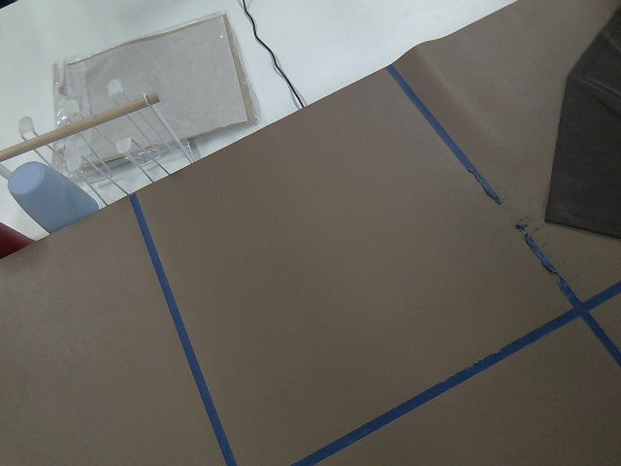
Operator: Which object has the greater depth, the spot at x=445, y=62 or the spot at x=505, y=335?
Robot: spot at x=445, y=62
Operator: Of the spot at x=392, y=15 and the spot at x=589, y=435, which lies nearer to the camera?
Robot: spot at x=589, y=435
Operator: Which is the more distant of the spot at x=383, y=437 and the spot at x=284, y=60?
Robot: spot at x=284, y=60
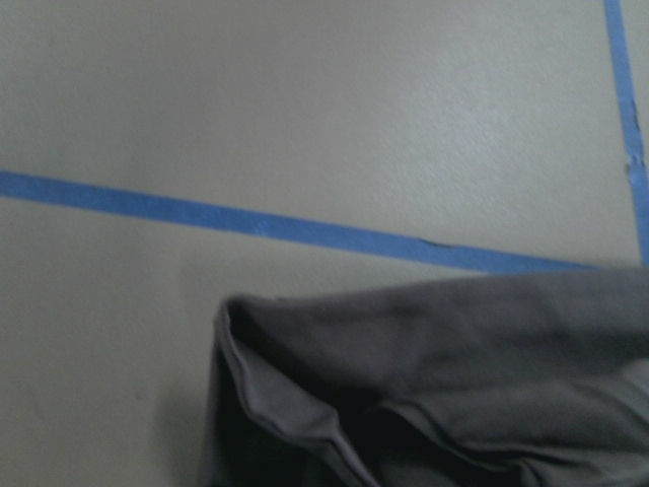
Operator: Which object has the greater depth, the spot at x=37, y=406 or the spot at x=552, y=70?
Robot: spot at x=552, y=70
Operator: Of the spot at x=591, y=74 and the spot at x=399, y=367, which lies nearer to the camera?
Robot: spot at x=399, y=367
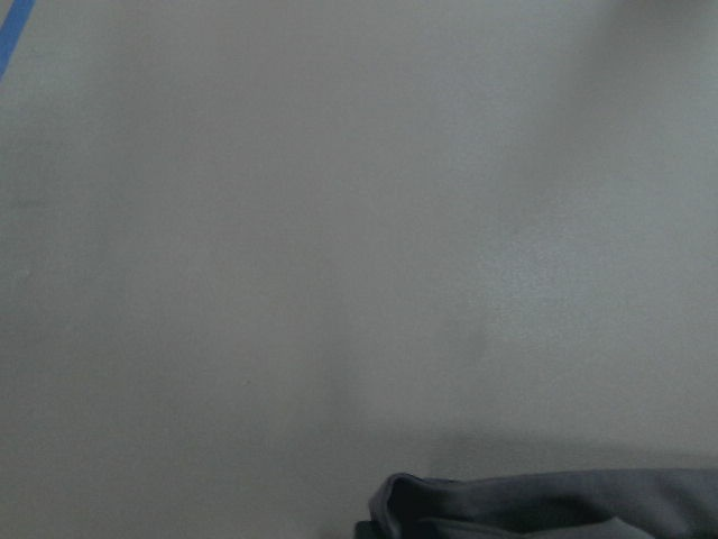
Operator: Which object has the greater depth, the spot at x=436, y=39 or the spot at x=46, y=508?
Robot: spot at x=436, y=39
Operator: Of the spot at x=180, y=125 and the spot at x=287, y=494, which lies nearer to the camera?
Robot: spot at x=287, y=494
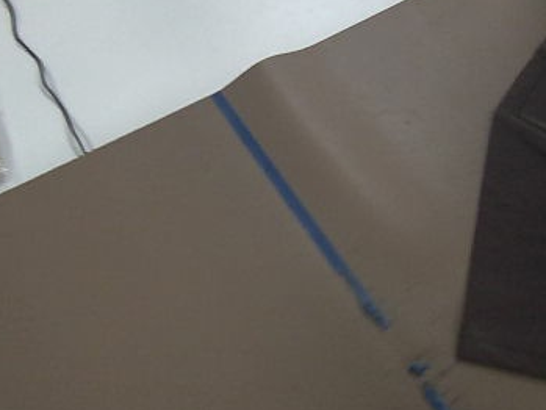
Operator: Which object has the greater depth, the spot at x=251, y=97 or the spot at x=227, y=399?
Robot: spot at x=251, y=97
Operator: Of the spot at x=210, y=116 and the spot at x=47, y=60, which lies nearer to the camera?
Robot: spot at x=210, y=116
